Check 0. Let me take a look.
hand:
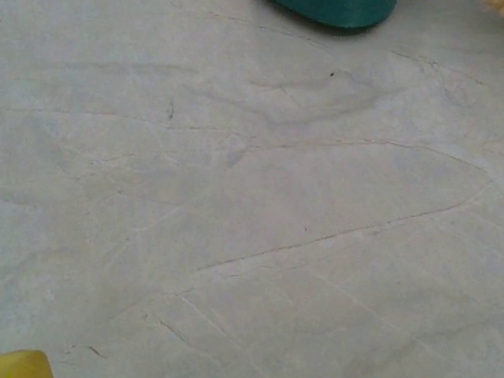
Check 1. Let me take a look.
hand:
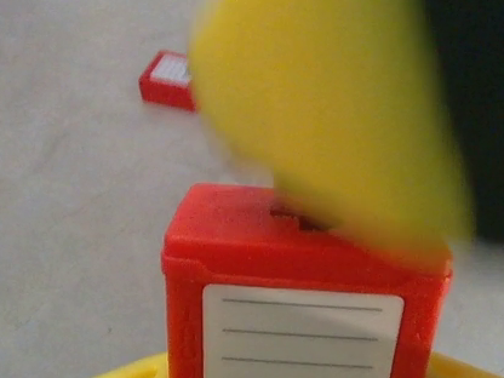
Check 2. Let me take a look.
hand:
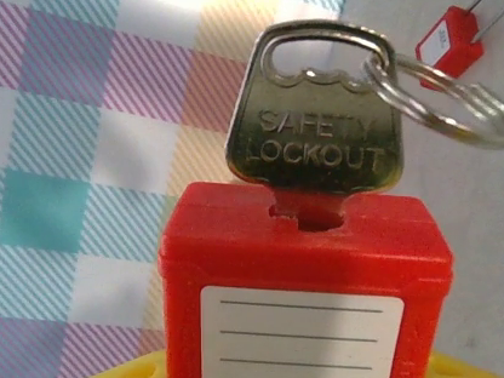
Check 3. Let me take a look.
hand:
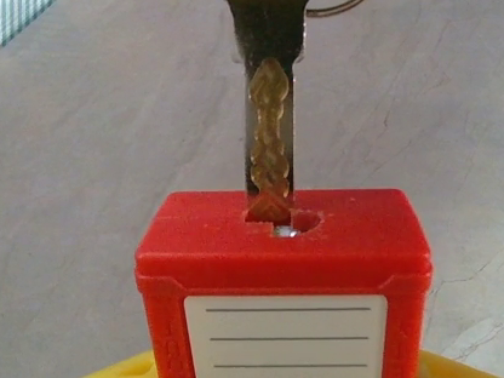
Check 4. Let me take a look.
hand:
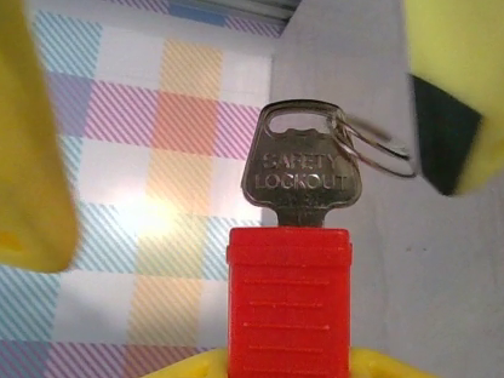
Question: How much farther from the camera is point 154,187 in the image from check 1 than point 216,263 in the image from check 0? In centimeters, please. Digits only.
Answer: 13.8

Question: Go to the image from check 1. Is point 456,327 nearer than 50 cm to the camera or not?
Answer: yep

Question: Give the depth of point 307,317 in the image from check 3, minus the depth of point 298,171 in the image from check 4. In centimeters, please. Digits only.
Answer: -2.7

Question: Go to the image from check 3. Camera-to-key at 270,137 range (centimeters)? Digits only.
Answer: 6.7

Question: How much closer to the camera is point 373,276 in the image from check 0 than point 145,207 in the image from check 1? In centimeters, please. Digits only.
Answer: 13.5

